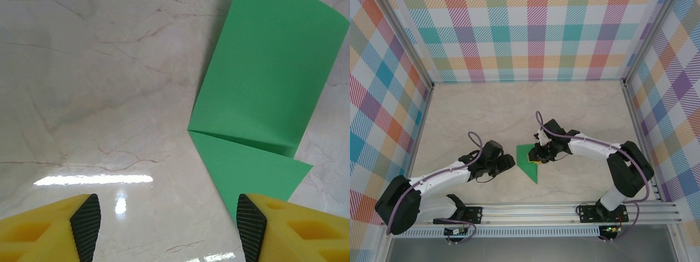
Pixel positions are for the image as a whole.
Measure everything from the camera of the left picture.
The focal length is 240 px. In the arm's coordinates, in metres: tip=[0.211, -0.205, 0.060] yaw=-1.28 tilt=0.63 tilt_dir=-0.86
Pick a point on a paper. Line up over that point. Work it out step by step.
Paper: pixel (269, 70)
Going straight down, the gripper lands at: (120, 165)
Error right in the picture ≈ 0.095 m
Error up in the picture ≈ 0.049 m
Picture right, in the arm's axes = (cos(yaw), sin(yaw)) = (cos(-1.28), sin(-1.28)) = (0.287, -0.958)
Picture up, in the arm's axes = (-sin(yaw), cos(yaw)) = (0.958, 0.287)
Move = error right · picture right + error up · picture up = 0.095 · (0.287, -0.958) + 0.049 · (0.958, 0.287) = (0.074, -0.077) m
Target = tip + move = (0.211, -0.205) + (0.074, -0.077) = (0.285, -0.282) m
Distance to move = √(0.074² + (-0.077)²) = 0.107 m
Lined up before the move (within 0.02 m)? 0.107 ≥ 0.02, so no
